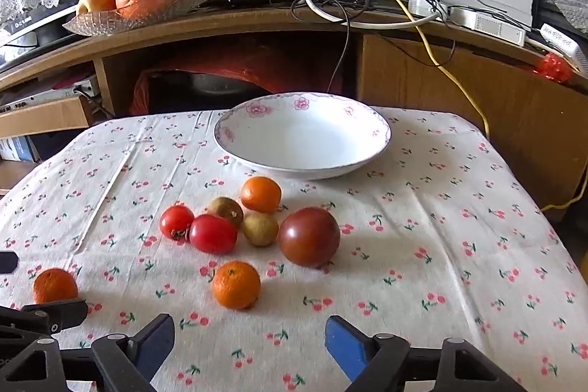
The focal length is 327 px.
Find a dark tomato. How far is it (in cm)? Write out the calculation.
Location: (308, 236)
Opposite edges: (283, 255), (335, 220)
Apparent span = sqrt((335 - 283)^2 + (255 - 220)^2) = 63 px
Actual span ≈ 4.2 cm
Distance from the camera = focal length * actual span / apparent span = 327 * 4.2 / 63 = 21.8 cm
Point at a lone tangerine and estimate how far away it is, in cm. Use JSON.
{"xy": [54, 286], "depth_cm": 19.3}
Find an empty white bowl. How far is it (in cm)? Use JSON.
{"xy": [302, 135], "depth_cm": 35.1}
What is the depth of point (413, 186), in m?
0.28
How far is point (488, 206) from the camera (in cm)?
25.0
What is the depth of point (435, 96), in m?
0.37
